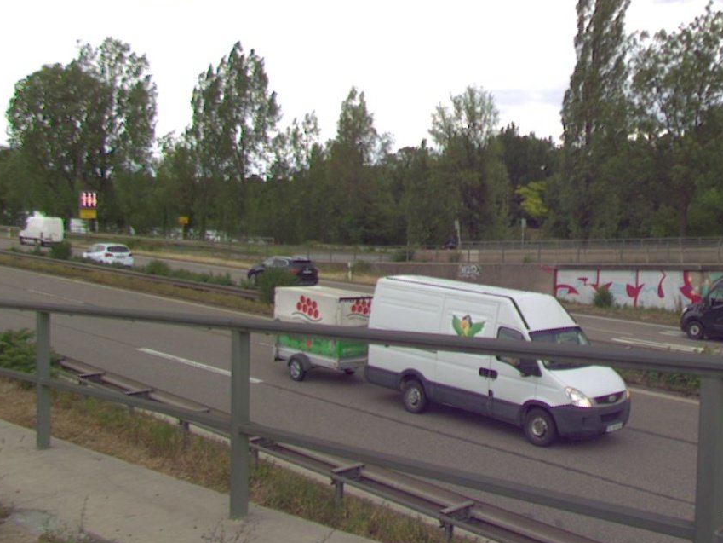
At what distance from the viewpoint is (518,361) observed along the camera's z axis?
16.5m

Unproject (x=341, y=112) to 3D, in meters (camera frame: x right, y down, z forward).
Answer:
(-1.72, -14.55, 80.80)

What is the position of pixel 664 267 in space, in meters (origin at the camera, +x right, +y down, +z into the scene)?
(13.48, -0.16, 36.39)

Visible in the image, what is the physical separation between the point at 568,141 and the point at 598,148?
6.31 m

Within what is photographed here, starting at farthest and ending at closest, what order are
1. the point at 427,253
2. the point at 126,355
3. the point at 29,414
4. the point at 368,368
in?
the point at 427,253 → the point at 126,355 → the point at 368,368 → the point at 29,414

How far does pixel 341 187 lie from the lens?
75282 millimetres

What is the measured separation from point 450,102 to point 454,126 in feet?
6.50

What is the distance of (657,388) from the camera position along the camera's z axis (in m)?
20.2

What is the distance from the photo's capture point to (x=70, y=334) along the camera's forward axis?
92.7ft

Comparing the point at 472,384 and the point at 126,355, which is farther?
the point at 126,355

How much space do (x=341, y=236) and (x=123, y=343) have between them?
5381 centimetres

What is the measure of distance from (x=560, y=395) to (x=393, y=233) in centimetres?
6127

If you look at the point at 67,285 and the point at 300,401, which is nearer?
the point at 300,401

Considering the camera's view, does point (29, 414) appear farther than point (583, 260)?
No

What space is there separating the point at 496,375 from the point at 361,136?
5878 cm

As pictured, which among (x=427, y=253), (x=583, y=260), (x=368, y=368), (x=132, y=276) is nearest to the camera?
(x=368, y=368)

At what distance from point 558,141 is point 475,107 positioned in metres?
9.28

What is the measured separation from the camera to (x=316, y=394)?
19634mm

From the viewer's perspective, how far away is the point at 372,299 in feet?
61.2

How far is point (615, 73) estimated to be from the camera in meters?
54.7

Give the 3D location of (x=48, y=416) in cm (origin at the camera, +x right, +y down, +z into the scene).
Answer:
(-567, 257, 1687)

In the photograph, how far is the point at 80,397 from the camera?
695 inches

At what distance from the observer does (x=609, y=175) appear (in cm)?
4791
